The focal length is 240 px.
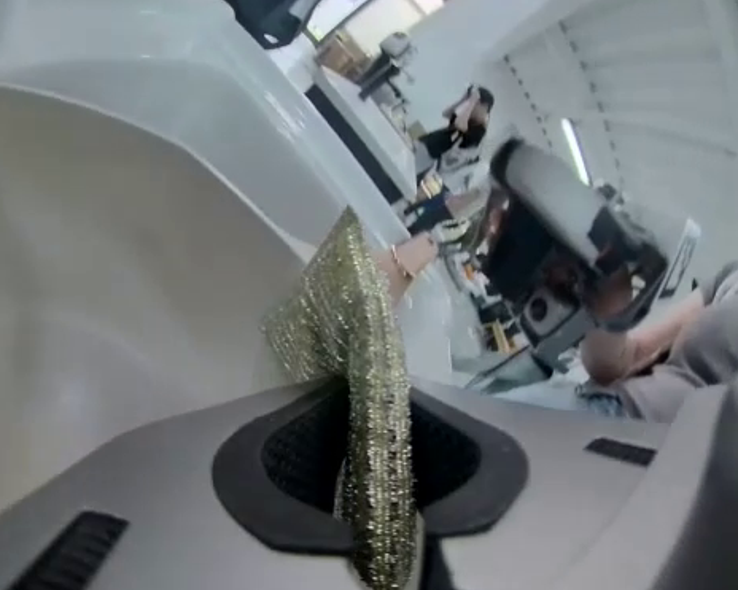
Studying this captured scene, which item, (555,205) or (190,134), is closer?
(555,205)

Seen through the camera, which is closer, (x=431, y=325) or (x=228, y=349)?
(x=228, y=349)

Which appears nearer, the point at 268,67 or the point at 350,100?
the point at 268,67

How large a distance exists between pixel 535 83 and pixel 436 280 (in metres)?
4.821

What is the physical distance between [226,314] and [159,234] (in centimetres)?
5.6

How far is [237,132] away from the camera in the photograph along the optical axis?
0.164 meters

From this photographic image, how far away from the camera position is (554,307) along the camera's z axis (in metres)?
0.149

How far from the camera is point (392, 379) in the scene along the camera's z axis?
3.35 inches

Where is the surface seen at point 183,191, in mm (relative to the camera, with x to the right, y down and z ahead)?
(-92, -49, 93)

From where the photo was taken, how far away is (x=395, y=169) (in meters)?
0.581

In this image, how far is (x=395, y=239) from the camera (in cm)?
26.6

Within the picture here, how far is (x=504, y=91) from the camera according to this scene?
2756mm

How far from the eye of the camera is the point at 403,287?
0.175 metres

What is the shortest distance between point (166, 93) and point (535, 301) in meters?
0.324

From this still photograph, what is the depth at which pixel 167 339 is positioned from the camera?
114mm

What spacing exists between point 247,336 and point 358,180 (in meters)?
0.194

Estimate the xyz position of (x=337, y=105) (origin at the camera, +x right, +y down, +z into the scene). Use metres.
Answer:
(-0.075, -0.458, 0.472)

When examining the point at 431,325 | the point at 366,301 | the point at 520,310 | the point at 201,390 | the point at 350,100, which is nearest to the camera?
the point at 366,301

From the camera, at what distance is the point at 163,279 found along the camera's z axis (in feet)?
0.349

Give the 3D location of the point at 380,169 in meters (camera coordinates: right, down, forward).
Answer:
(0.033, -0.336, 0.585)

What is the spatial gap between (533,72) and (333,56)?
324.5 cm

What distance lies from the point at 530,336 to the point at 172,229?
9.45 inches

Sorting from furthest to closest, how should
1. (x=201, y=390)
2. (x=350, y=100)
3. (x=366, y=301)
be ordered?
(x=350, y=100)
(x=201, y=390)
(x=366, y=301)
